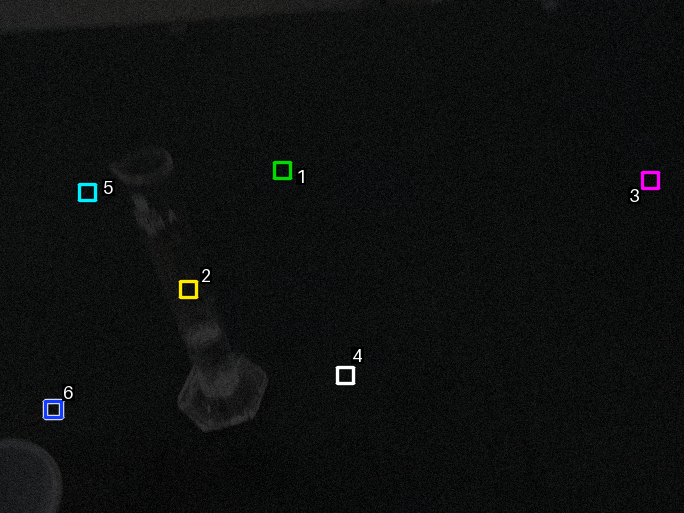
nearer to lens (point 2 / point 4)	point 2
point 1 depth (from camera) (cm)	65
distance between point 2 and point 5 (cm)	33
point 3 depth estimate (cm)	60
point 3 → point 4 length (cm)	34
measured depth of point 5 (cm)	65
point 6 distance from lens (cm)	46
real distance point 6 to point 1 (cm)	30
